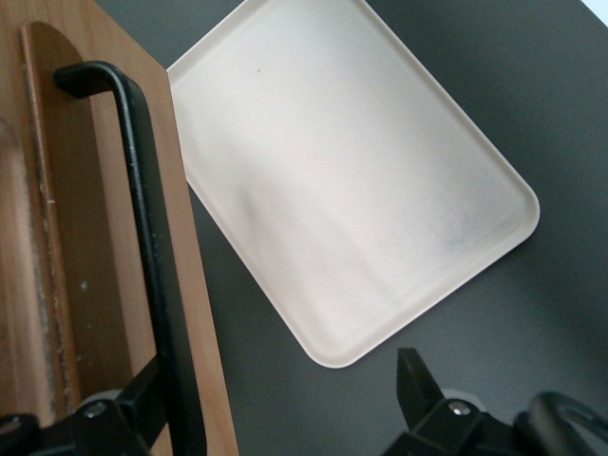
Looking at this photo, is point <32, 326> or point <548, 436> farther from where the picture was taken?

point <32, 326>

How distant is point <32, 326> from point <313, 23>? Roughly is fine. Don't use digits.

thirty-nine centimetres

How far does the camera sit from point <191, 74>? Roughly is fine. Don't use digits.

forty-two centimetres

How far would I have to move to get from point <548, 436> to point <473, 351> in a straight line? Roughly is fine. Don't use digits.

thirty centimetres

